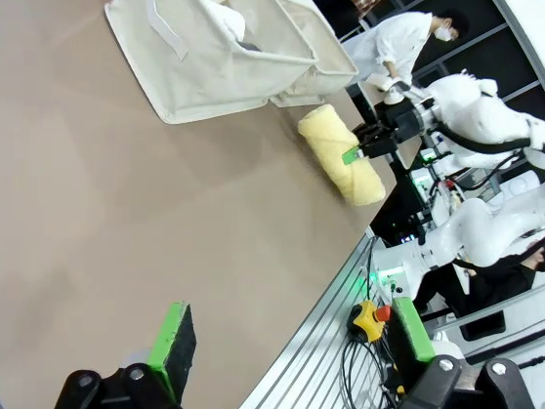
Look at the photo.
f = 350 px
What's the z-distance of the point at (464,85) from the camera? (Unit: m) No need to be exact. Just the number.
0.63
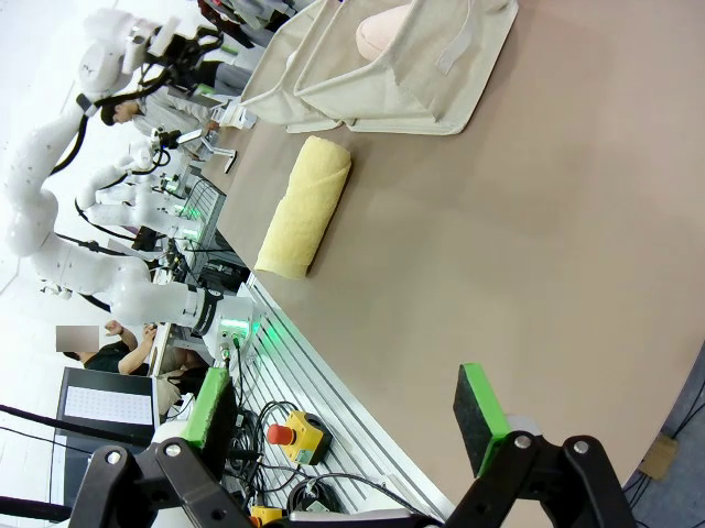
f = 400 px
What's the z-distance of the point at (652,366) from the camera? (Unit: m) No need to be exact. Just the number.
0.21
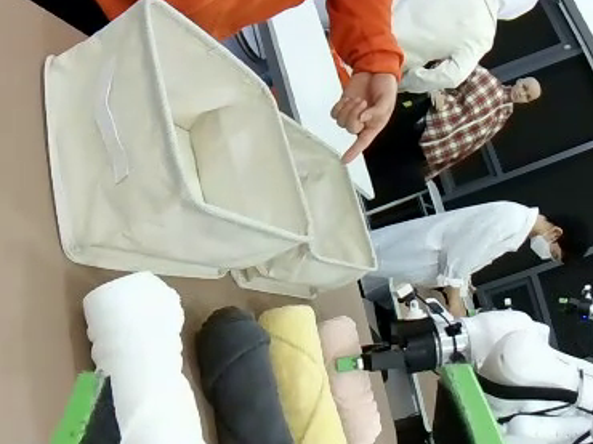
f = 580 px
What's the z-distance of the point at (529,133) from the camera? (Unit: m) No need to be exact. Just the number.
4.49
